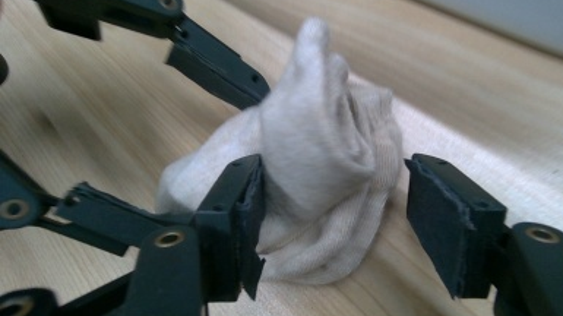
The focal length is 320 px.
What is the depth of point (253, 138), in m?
0.091
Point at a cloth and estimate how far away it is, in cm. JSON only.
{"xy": [322, 130], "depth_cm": 7.9}
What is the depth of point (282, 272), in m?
0.100
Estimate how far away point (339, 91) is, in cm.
8.6
